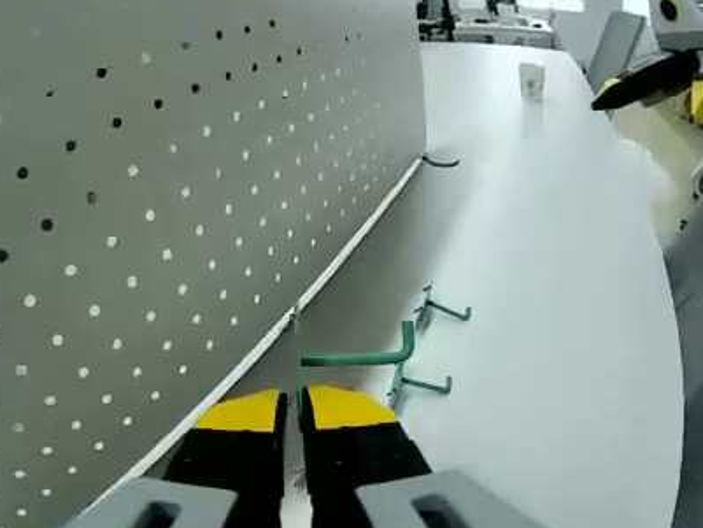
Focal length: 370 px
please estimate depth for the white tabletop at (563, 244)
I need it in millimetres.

It's 358 millimetres away.

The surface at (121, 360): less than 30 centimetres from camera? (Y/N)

Y

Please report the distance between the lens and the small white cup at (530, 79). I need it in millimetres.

Close to 733 millimetres.

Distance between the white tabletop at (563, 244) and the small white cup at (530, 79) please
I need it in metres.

Approximately 0.587 metres.

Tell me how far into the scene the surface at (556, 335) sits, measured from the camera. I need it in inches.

Somewhere near 10.7 inches.

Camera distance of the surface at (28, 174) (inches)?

Approximately 4.1 inches.

